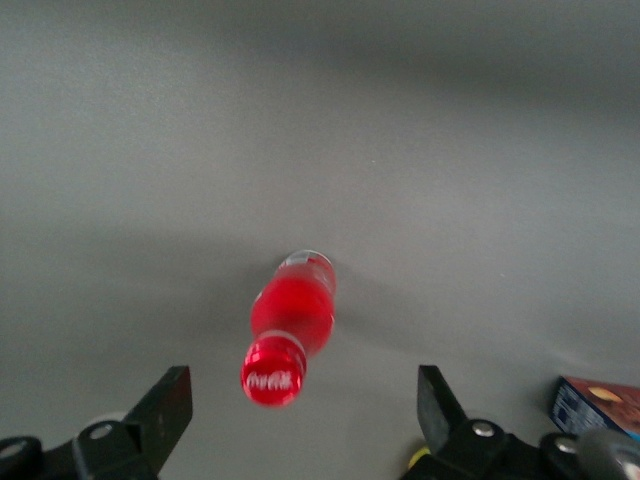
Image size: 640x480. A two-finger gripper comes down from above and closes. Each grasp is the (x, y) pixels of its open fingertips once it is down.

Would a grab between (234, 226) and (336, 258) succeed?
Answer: No

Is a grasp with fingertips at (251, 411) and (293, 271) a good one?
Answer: Yes

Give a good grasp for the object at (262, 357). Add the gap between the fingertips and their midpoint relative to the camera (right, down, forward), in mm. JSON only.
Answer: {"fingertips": [[232, 331], [330, 361]], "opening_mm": 48, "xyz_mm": [-20, 50, 180]}

